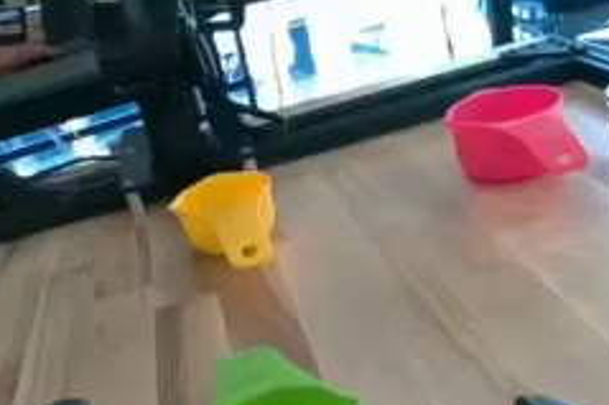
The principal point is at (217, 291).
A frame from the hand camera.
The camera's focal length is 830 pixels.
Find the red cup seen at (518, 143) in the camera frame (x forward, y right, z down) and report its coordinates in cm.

(57.2, 19.8, -10.2)

